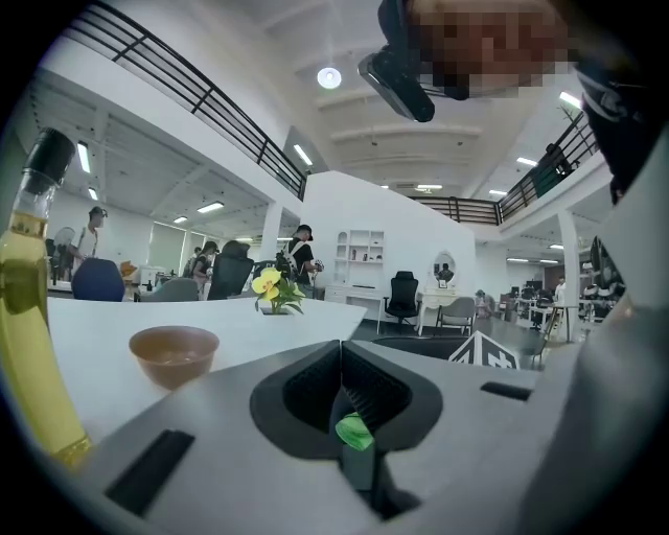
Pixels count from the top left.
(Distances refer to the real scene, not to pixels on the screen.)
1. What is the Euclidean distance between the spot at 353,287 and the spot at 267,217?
84.6 in
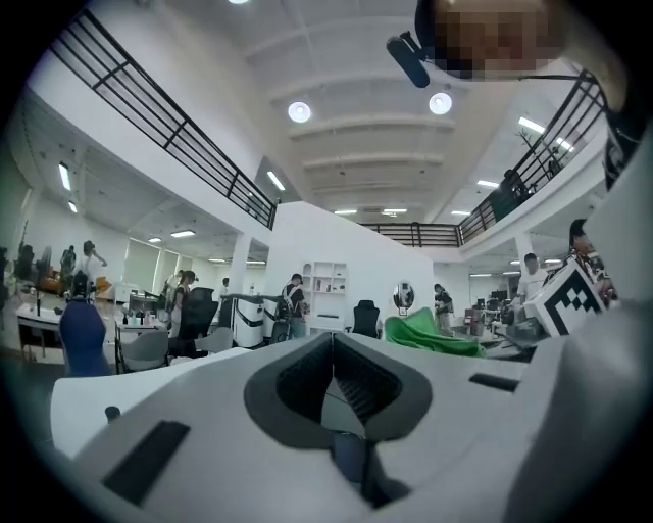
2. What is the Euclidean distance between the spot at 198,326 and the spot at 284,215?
124.9 in
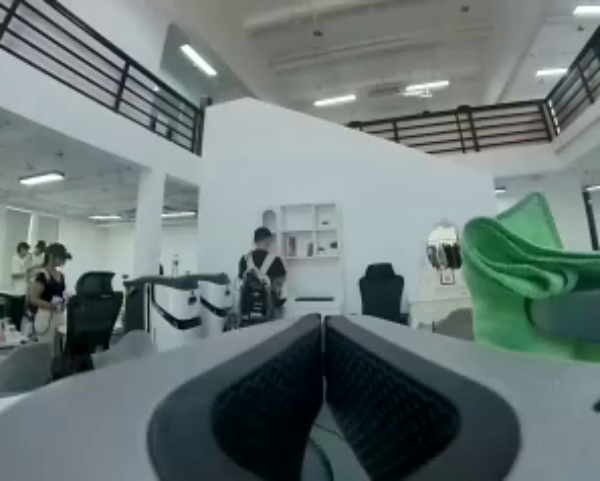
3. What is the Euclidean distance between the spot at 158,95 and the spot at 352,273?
128.2 in
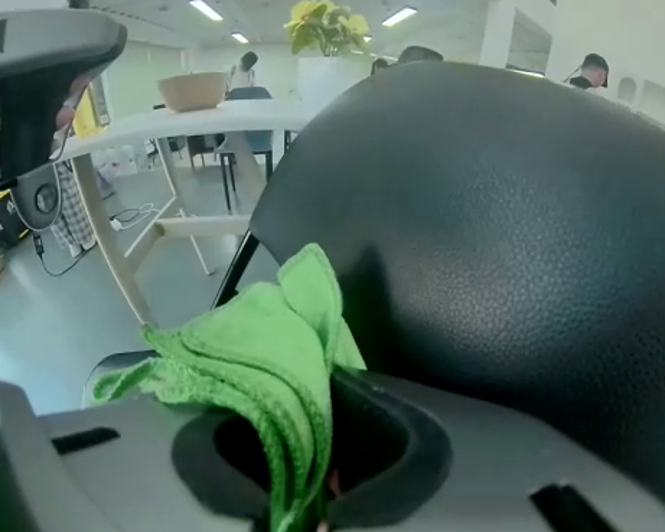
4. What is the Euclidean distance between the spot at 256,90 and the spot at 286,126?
63.8 in
